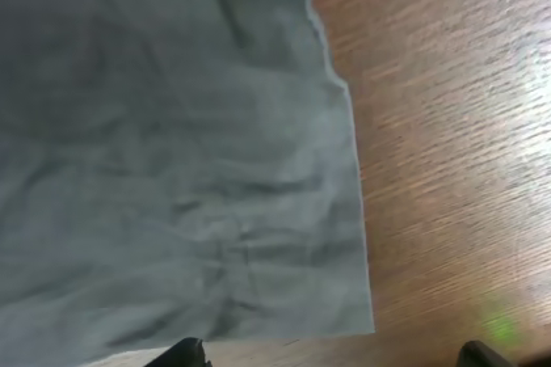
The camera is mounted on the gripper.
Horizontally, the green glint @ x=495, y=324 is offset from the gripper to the right.
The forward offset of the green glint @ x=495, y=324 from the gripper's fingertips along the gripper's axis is 8.7 cm.
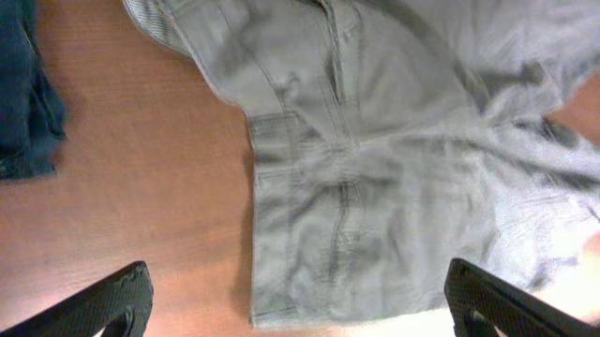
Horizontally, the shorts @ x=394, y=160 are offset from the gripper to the right.
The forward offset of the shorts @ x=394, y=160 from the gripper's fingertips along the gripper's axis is 25.0 cm.
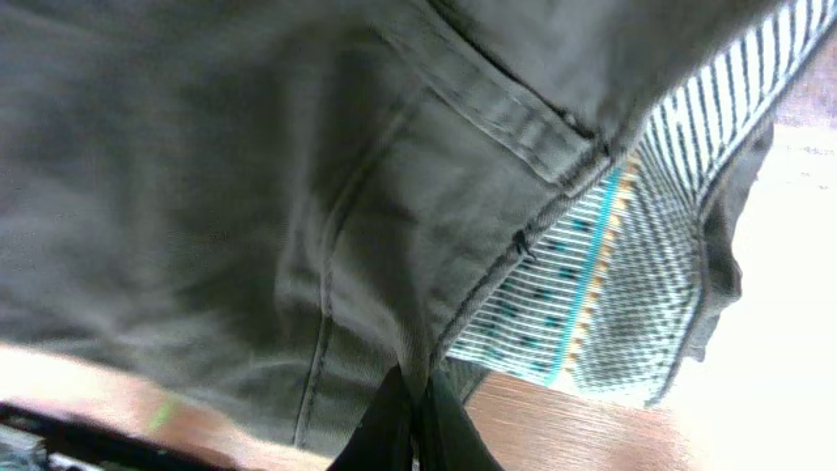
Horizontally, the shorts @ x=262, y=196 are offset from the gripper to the left.
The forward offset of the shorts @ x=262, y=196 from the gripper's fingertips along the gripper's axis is 8.1 cm.
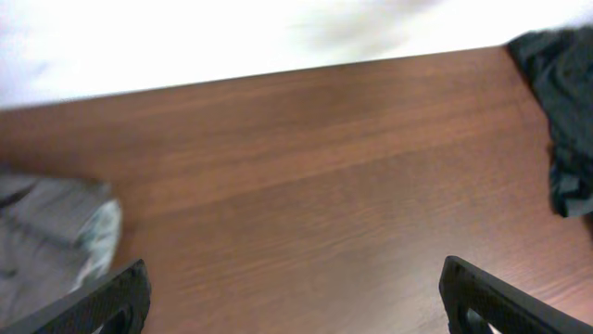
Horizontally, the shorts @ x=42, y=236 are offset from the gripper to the left.
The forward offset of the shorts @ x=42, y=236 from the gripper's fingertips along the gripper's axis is 11.7 cm.
